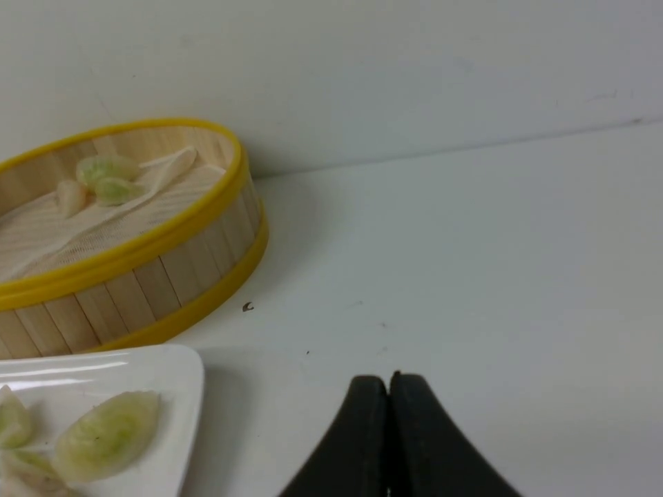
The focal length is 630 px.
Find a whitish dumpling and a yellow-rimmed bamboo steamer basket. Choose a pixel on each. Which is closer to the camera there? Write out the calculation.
Whitish dumpling: pixel (103, 442), depth ≈ 31.9 cm
Yellow-rimmed bamboo steamer basket: pixel (124, 297), depth ≈ 39.3 cm
Depths: 31.9 < 39.3
Answer: whitish dumpling
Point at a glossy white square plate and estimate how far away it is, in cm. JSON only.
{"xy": [60, 385], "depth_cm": 38.1}
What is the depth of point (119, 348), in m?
0.41
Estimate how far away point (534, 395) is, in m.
0.32
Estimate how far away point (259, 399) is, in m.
0.35
